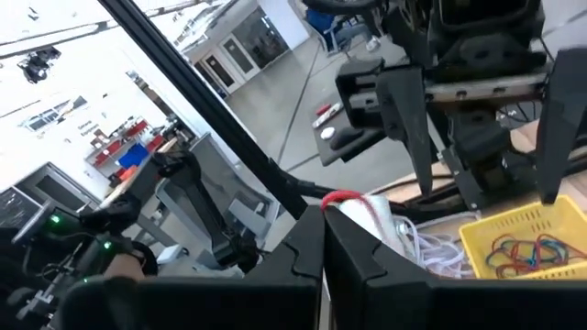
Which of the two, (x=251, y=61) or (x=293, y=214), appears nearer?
(x=293, y=214)

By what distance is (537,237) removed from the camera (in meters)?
0.455

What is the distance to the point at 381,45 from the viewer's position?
1.248m

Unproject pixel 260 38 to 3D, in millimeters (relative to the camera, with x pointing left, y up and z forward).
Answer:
(595, 2343, 5437)

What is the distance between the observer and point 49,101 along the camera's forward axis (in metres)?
4.231

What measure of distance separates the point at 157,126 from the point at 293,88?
232.3 centimetres

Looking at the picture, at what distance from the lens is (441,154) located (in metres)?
0.720

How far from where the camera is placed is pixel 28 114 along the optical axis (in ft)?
13.434

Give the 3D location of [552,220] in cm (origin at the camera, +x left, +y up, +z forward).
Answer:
(-39.2, -8.2, 44.7)

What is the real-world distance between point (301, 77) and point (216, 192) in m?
3.948

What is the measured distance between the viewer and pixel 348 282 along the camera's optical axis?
0.070m

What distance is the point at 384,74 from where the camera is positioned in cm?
19.1

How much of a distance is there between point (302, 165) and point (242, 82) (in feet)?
10.639

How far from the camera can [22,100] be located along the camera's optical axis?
13.088 feet

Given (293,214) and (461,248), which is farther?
(293,214)

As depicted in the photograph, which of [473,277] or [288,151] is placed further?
[288,151]

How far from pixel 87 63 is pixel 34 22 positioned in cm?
116.5

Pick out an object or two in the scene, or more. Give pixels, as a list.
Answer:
- coloured bands [519,249]
